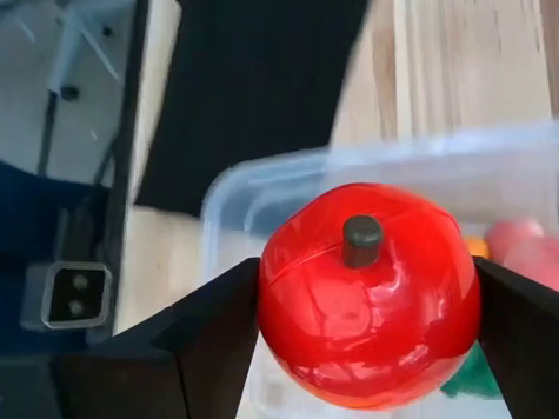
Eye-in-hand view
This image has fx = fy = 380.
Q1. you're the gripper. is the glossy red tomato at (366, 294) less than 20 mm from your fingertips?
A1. No

